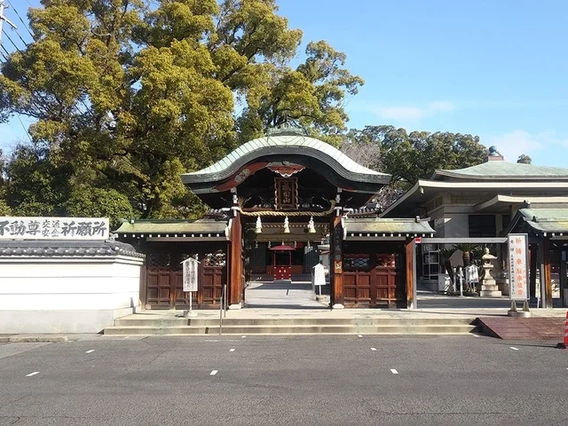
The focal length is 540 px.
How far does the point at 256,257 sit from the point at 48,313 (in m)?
30.5

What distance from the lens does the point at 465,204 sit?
3026 cm

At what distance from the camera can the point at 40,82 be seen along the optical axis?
71.2 ft

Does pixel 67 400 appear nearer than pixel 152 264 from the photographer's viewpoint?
Yes

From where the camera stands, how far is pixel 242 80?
2615cm

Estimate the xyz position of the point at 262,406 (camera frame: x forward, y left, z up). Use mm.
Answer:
(6977, 278, -2487)

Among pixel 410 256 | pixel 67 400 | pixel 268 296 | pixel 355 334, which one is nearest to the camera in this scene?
pixel 67 400

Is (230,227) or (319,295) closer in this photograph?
(230,227)

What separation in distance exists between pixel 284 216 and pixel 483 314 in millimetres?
7166

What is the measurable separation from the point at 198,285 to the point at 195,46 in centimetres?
1193

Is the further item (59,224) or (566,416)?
(59,224)

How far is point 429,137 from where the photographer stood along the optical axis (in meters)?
44.2

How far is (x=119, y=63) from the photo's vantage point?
24.3 metres

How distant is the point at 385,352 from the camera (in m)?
11.0

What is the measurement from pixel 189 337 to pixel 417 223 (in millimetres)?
8692

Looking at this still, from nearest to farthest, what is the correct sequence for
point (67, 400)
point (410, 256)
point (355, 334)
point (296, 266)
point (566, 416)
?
point (566, 416) → point (67, 400) → point (355, 334) → point (410, 256) → point (296, 266)

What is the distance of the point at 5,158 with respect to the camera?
88.3ft

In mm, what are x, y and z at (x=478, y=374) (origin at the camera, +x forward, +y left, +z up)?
(8675, -3178, -2643)

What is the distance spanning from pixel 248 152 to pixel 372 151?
2745 centimetres

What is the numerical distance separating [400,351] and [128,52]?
2121 centimetres

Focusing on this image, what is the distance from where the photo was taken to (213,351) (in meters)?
11.4

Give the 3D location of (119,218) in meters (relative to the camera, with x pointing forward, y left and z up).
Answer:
(20.38, 6.11, -0.22)

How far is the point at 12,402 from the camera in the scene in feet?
24.0
